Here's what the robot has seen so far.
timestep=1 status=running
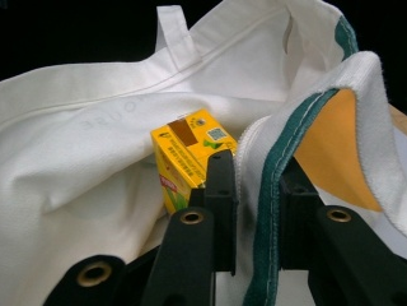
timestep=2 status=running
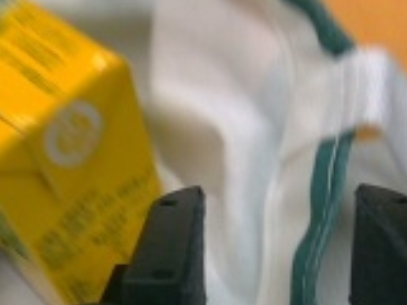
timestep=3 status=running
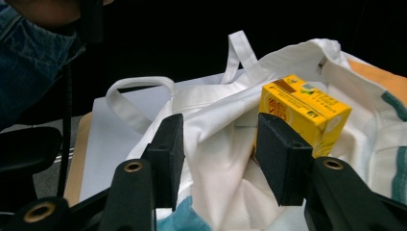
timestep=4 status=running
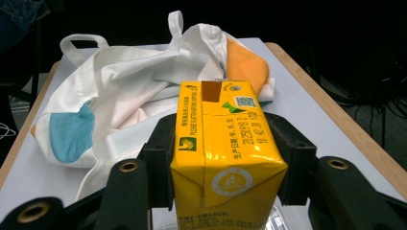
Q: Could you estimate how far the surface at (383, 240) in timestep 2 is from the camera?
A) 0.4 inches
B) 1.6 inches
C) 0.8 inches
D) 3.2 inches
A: D
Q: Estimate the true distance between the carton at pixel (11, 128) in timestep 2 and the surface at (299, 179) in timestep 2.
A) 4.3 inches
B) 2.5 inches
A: B
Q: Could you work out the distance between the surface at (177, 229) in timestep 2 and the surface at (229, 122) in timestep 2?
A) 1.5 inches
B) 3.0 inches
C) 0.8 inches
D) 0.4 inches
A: B
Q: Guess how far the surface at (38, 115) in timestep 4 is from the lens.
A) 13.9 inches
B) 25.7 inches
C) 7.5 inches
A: A
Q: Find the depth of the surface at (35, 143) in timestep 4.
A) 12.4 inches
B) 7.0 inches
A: A
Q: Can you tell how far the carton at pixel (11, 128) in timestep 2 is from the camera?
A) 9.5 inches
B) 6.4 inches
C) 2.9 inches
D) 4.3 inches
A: D
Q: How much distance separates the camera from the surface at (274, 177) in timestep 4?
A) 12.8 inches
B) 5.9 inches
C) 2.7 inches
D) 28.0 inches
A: C
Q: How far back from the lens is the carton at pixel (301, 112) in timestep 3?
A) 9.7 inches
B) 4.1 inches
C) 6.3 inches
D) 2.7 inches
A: C
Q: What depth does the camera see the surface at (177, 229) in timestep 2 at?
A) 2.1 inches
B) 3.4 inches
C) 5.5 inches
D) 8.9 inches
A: B
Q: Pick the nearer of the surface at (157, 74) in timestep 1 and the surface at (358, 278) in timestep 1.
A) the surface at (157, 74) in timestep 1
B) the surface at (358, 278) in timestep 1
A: B
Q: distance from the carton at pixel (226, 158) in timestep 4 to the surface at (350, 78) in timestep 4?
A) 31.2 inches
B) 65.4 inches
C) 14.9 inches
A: B
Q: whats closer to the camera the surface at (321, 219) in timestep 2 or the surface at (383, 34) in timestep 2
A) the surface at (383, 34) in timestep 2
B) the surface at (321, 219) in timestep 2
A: B
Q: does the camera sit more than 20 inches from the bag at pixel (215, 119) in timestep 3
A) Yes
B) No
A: B
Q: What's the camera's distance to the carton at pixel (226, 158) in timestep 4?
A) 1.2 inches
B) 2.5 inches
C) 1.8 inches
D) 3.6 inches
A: B
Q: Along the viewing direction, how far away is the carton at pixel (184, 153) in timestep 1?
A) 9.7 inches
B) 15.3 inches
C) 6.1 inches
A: C
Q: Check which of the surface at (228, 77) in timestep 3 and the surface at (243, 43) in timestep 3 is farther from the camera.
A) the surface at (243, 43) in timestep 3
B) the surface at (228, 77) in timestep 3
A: B
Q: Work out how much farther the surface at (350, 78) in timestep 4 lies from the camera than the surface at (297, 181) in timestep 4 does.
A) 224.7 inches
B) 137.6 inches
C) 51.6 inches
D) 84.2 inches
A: C
